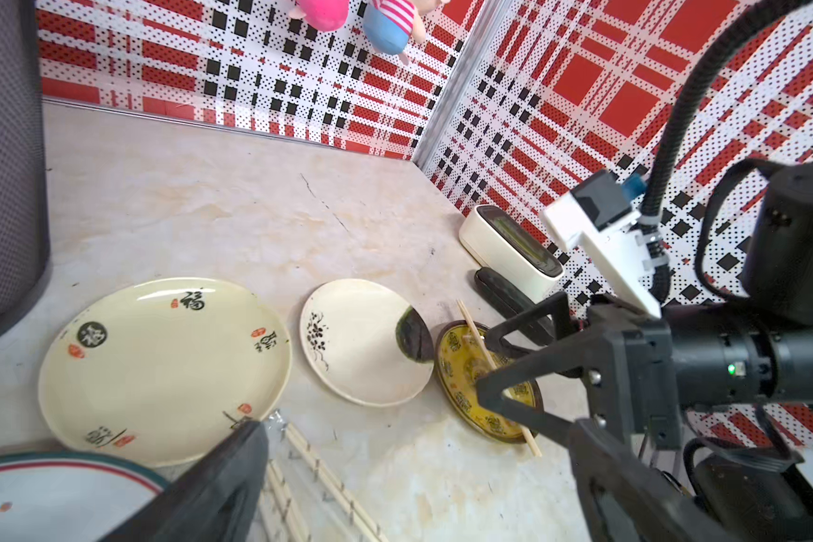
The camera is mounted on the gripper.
Q: So in this frame, is the gripper off to the left or the right of the round yellow patterned dish near x=463, y=398? Format: JSON
A: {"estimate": "left"}
Q: Which way — right or left — should the gripper move to line up with the bare chopstick near x=475, y=332? Format: JSON
A: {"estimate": "right"}
